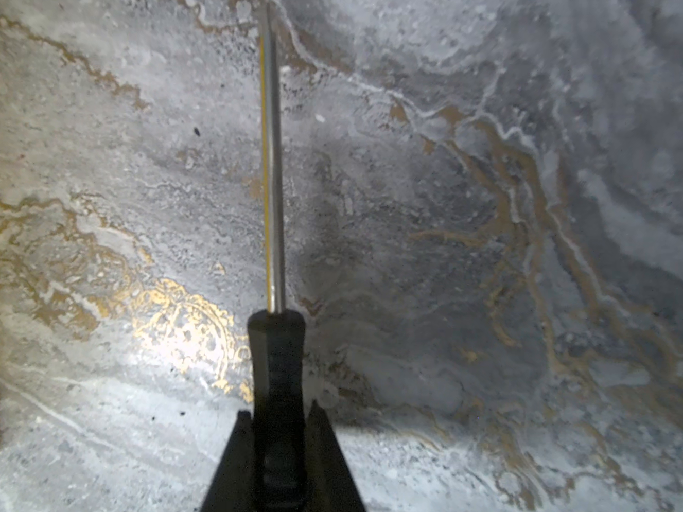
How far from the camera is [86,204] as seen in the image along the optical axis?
0.10 metres

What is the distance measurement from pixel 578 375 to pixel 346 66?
0.11 meters

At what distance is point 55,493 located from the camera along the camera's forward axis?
12.1 centimetres

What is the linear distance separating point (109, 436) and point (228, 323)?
62mm

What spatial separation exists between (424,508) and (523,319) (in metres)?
0.07

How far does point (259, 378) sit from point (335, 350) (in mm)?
35

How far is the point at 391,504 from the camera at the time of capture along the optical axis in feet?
0.42

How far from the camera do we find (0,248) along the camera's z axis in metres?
0.11

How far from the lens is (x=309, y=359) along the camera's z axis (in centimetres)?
11.7

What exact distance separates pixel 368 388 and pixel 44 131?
0.446 ft

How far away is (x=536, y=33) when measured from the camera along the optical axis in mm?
104

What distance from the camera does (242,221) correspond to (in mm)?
109

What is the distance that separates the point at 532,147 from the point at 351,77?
5.6cm

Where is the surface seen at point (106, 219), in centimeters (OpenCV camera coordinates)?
(-8.0, -1.1, 10.6)

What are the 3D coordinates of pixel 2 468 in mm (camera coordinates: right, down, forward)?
(-131, 77, 118)

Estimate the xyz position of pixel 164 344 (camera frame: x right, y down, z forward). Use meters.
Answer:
(-0.062, 0.029, 0.114)

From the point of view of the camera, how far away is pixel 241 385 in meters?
0.12

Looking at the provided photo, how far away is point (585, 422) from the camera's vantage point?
124 millimetres
